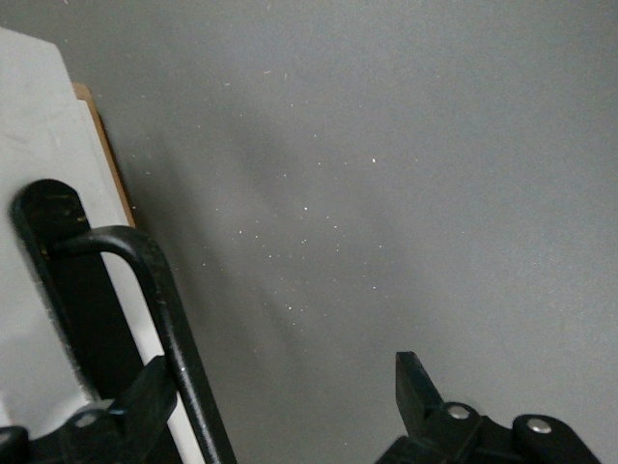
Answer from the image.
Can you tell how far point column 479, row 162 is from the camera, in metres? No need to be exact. About 0.26 metres from the camera.
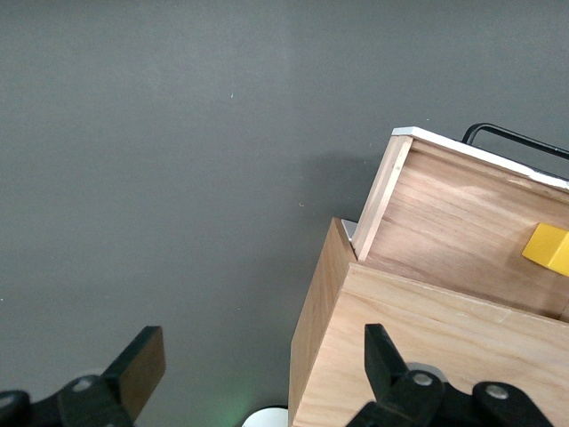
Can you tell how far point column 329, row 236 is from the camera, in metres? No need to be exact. About 0.56 metres from the camera.
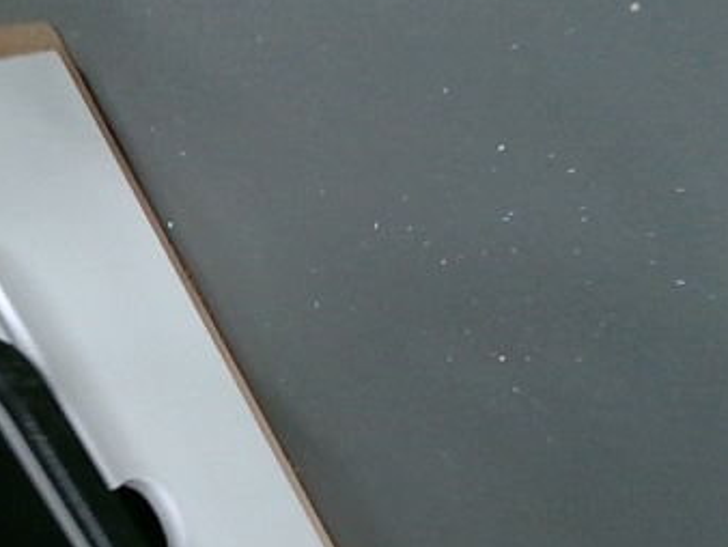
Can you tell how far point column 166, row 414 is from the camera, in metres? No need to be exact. About 0.29 metres from the camera.
